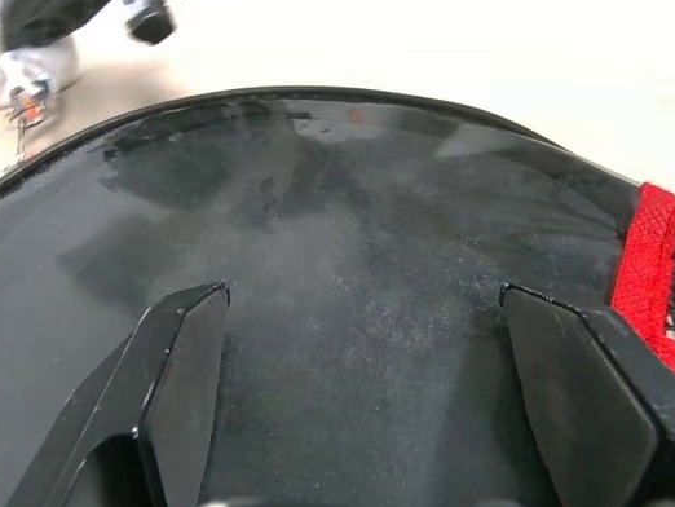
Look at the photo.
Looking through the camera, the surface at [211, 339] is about 93 millimetres away.
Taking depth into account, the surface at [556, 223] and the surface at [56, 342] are 122 millimetres apart.
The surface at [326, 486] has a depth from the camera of 89 millimetres.
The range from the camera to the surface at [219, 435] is 96 millimetres.
